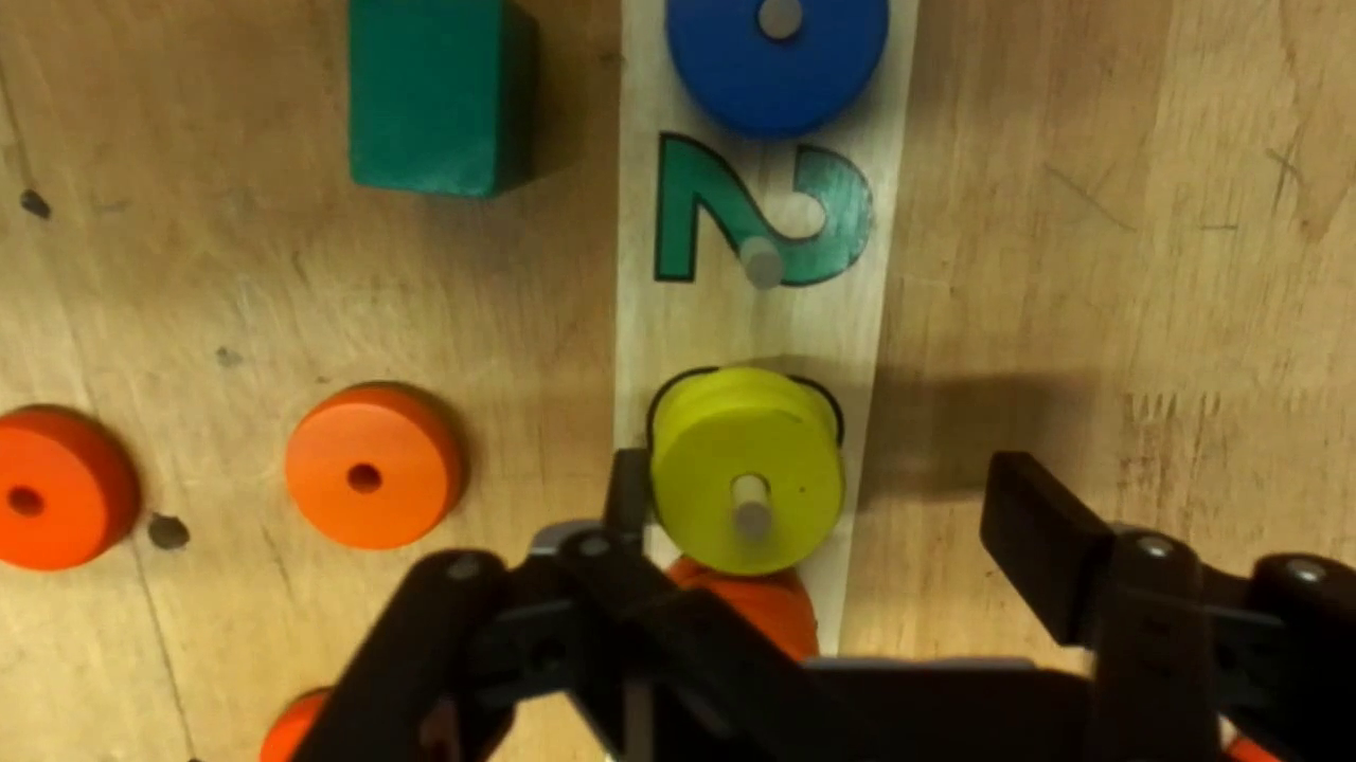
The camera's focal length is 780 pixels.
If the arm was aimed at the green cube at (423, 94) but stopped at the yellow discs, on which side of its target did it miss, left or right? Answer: right
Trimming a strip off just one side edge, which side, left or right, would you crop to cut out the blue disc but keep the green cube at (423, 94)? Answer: right
